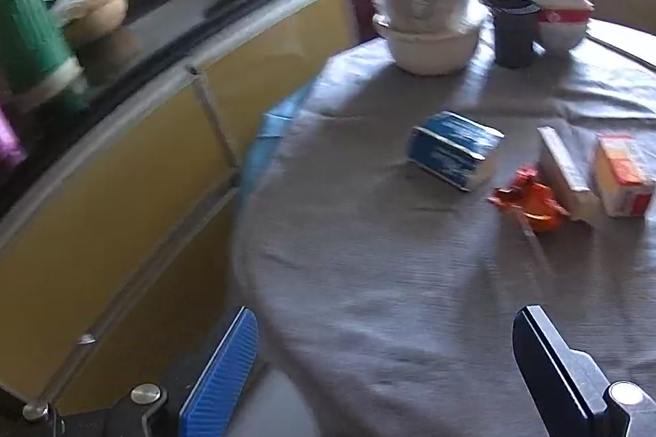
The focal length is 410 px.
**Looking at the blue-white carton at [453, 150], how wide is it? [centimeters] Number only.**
9.9

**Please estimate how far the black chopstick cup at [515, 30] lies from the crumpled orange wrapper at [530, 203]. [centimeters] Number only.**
35.4

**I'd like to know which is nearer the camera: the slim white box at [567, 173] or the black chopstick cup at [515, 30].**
slim white box

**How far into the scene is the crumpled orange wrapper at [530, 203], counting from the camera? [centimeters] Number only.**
36.9

